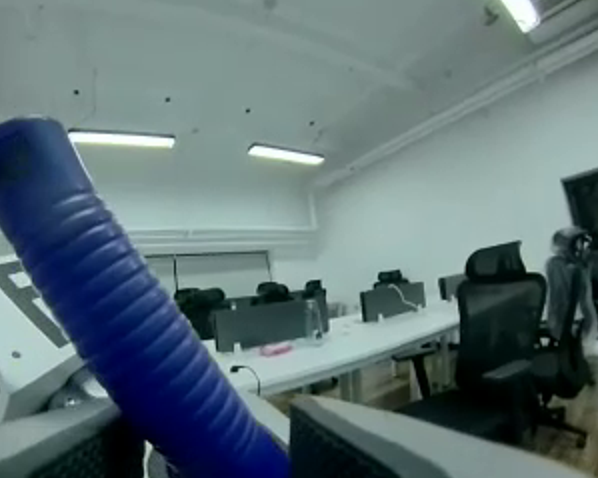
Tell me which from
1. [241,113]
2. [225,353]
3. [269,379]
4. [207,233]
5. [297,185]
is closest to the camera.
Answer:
[269,379]

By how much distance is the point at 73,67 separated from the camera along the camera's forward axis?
2.294 meters

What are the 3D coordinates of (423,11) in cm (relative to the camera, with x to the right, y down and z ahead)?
(136.5, -226.2, 271.1)

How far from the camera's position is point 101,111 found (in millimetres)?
3093

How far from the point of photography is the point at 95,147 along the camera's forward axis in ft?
12.113

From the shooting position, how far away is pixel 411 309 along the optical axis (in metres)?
2.655

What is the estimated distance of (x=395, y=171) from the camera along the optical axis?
4.570 meters

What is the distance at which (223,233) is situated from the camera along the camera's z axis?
15.572 feet

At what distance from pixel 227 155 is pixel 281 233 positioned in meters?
1.651

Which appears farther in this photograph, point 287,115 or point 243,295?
point 243,295

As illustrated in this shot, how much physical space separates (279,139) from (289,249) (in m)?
2.011

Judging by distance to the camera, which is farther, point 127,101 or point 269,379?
point 127,101

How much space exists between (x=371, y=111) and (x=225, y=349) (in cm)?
403.5

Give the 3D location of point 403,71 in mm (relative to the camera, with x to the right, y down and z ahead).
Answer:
(1371, -2067, 3612)

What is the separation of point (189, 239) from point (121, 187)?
1314 mm

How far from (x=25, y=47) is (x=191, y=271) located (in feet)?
12.737

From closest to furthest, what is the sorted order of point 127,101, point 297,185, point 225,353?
point 225,353
point 127,101
point 297,185

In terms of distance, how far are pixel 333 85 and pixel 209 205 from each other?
8.365ft

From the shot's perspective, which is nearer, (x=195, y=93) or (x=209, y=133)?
(x=195, y=93)

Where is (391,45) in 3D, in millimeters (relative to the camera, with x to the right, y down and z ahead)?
(1118, -2145, 3171)

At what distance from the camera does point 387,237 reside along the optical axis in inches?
185.19

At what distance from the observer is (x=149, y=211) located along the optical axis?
4111 millimetres

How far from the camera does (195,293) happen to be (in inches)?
113.56
